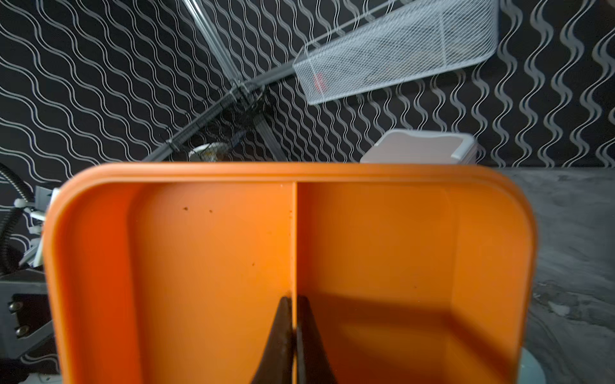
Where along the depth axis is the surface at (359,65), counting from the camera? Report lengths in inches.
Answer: 18.5 inches
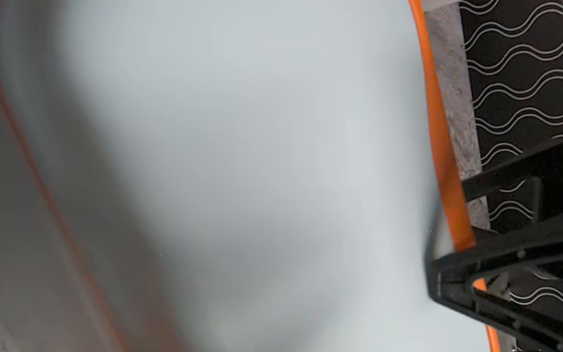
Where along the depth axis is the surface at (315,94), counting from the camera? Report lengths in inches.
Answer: 4.9 inches
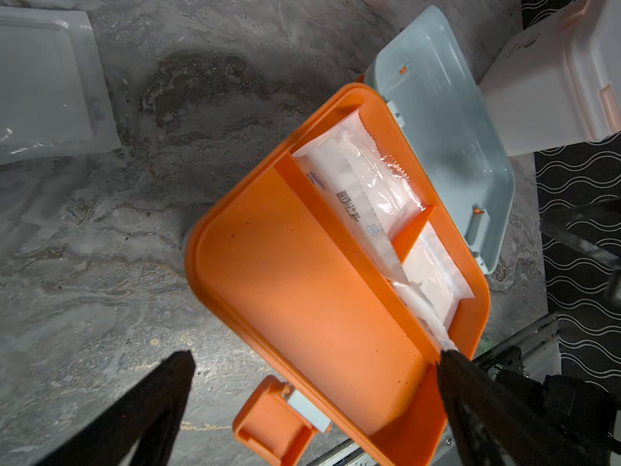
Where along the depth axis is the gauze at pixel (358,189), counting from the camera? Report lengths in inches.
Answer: 6.0 inches
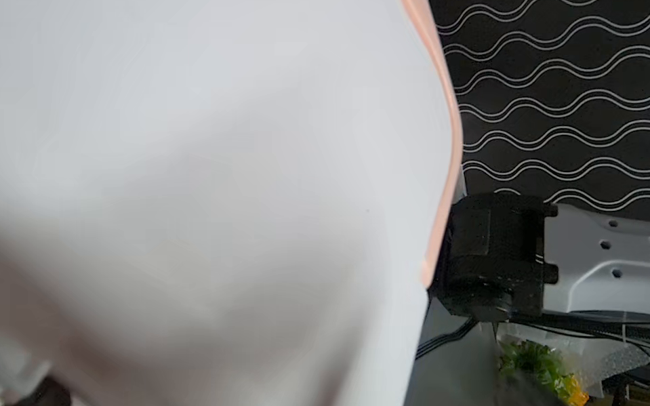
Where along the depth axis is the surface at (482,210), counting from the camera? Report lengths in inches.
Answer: 15.6 inches
